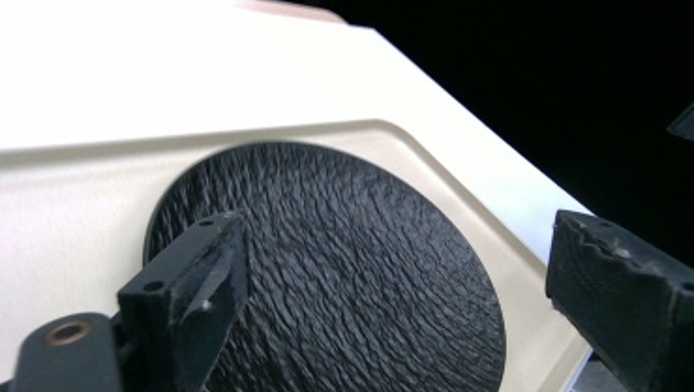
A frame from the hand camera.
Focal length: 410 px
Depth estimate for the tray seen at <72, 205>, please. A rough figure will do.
209 mm.
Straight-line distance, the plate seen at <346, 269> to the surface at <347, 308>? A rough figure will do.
27 mm.
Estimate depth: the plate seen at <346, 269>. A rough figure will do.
234 mm.
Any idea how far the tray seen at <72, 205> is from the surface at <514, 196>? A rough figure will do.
380 mm.
